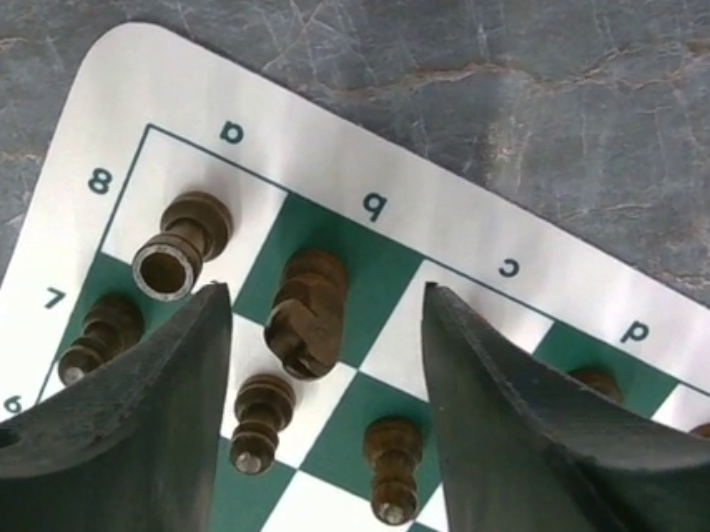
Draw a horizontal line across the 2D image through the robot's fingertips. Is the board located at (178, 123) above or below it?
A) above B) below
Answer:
A
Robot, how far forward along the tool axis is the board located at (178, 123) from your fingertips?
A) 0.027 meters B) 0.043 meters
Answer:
B
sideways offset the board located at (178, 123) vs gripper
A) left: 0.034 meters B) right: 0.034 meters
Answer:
A
